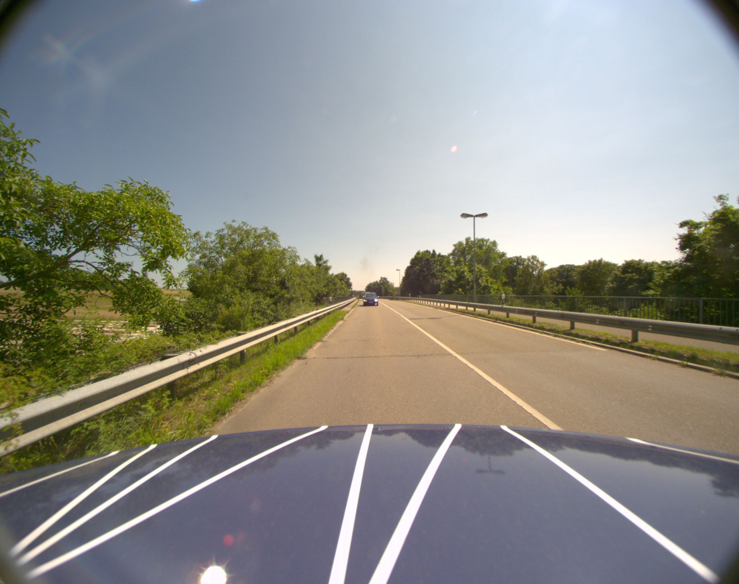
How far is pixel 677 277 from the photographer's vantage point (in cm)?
1018

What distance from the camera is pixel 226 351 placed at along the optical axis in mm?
4386

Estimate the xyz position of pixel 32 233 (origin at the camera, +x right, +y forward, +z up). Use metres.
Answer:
(-5.97, 4.57, 1.09)

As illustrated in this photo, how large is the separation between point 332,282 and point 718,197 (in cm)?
2724

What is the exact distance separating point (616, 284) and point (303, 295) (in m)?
51.5

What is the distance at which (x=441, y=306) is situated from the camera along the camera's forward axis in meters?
19.6

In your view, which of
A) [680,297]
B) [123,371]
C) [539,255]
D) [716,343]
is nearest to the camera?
[123,371]

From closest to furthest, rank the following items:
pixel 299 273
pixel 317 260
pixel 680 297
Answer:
pixel 680 297, pixel 299 273, pixel 317 260

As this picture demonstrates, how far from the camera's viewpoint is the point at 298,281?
1805 centimetres

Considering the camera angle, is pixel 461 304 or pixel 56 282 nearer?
pixel 56 282

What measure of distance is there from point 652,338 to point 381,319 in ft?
30.1

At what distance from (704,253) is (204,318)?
65.8 ft

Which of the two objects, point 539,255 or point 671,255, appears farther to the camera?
point 539,255

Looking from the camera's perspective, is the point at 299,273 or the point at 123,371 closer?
the point at 123,371

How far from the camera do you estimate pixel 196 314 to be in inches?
444

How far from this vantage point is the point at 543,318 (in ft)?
34.1

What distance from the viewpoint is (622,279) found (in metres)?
41.8

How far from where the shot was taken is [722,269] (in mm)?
8999

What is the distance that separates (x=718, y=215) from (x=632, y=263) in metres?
44.5

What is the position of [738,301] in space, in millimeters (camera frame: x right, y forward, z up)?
(10813, 7633, -196)

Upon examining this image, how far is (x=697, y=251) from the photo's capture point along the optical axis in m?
9.29

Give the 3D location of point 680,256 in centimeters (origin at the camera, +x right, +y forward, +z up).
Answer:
(1235, 1035, 152)

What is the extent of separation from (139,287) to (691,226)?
63.3 ft
